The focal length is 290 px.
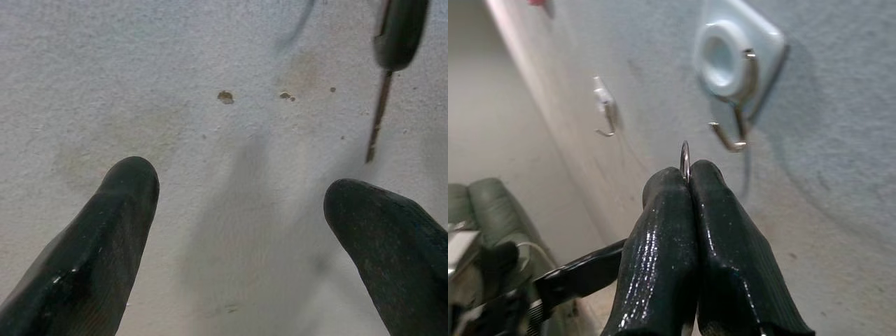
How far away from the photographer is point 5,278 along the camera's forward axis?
0.197m

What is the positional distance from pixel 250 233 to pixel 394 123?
12.5 cm

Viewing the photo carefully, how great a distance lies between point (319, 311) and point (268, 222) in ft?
0.451

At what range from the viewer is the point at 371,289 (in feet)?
0.259

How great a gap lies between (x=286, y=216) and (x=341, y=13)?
0.136 meters

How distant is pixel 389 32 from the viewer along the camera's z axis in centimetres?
10.6

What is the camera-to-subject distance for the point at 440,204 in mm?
229

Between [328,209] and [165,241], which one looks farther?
[165,241]

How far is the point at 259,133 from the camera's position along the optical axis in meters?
0.174

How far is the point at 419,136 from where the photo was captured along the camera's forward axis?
0.626 feet

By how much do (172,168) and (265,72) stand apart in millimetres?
79

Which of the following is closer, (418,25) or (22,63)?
(418,25)

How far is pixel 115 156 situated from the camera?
16.4 centimetres

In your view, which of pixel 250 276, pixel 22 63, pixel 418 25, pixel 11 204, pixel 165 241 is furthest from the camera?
pixel 250 276

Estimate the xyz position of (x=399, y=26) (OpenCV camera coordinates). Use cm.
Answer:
(6.5, -5.2, 10.3)

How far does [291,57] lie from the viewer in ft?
0.503

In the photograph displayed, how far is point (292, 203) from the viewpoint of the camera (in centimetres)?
20.7

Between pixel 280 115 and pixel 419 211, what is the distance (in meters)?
0.108

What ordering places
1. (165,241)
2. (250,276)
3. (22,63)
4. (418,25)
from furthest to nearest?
1. (250,276)
2. (165,241)
3. (22,63)
4. (418,25)

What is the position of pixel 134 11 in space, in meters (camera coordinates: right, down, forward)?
(-0.042, -0.072, 0.130)

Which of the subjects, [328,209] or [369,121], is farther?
[369,121]

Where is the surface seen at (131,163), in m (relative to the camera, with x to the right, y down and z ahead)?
(-0.033, -0.001, 0.099)

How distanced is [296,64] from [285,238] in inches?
5.25
